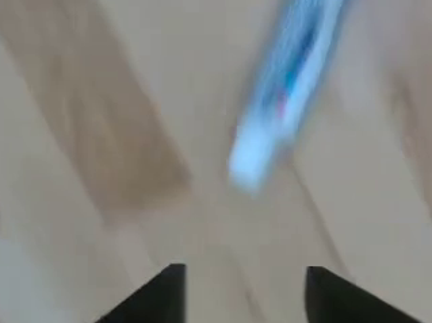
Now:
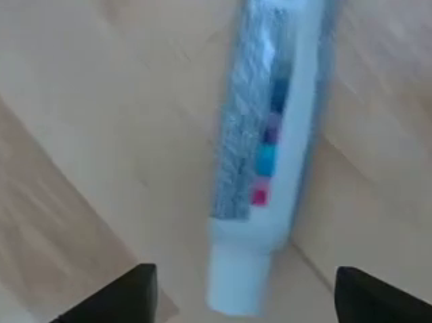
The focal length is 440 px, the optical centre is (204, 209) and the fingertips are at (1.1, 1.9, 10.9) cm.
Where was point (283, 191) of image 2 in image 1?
[295, 104]
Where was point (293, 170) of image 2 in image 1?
[306, 90]
